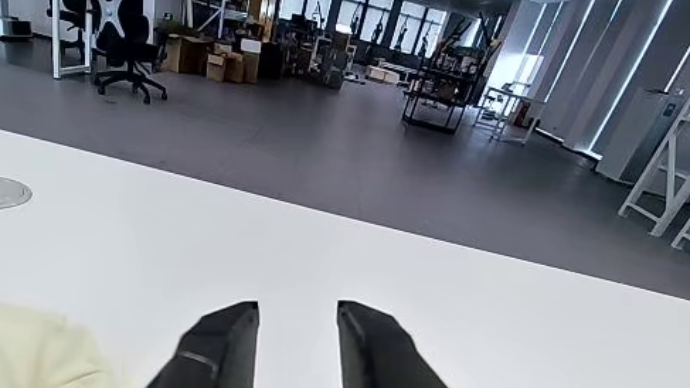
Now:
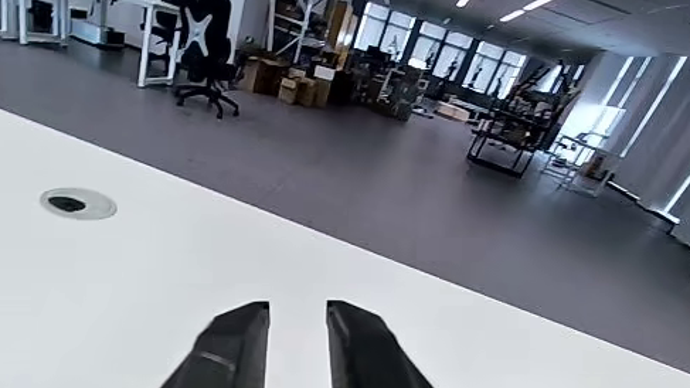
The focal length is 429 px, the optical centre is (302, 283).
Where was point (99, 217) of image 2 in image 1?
[11, 205]
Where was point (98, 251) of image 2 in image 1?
[14, 240]
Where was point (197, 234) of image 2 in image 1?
[128, 211]
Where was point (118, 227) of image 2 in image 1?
[35, 212]
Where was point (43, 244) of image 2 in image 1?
out of view
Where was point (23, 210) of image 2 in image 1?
out of view
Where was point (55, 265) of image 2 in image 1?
out of view
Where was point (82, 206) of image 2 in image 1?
out of view
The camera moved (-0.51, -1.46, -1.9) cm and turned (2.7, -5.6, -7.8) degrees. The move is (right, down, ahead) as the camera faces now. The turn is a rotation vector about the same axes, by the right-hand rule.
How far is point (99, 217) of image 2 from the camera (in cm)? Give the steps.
Same point in image 1: (11, 205)
Lens distortion: small
Corrected for the turn = (11, 205) rotated by (-2.7, 5.6, 7.8) degrees = (82, 196)
Parallax in y = 196 − 217 = -21 px
Pixels from centre = 196 − 283 = -87 px
Depth = (focal length × move down − pixels from centre × move ahead) / parallax = (429 × (-1.46) − (-87) × (-1.9)) / (-21) = (-626.34 − 165.3) / (-21) = -791.64 / (-21) = 37.7 cm
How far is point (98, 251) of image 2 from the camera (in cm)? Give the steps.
Same point in image 1: (14, 240)
Lens distortion: small
Corrected for the turn = (14, 240) rotated by (-2.7, 5.6, 7.8) degrees = (79, 229)
Parallax in y = 229 − 251 = -22 px
Pixels from centre = 229 − 283 = -54 px
Depth = (focal length × move down − pixels from centre × move ahead) / parallax = (429 × (-1.46) − (-54) × (-1.9)) / (-22) = (-626.34 − 102.6) / (-22) = -728.94 / (-22) = 33.1 cm
